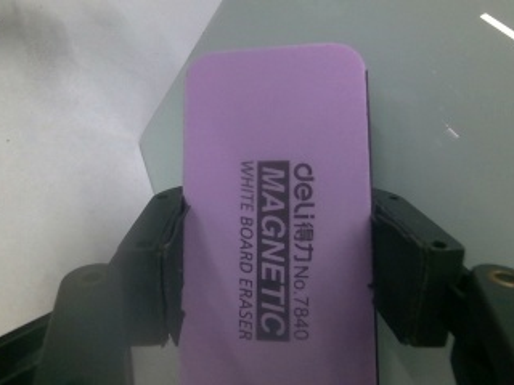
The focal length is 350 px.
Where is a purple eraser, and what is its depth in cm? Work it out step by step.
Pixel: (278, 329)
Opposite edges: (188, 214), (368, 214)
Size in pixels = 368 - 188 = 180 px
Actual size ~ 4.1 cm
Depth = focal length * actual size / size in pixels = 350 * 4.1 / 180 = 8.0 cm
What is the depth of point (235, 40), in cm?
16.3
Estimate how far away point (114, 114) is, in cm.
23.8
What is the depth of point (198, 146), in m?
0.084
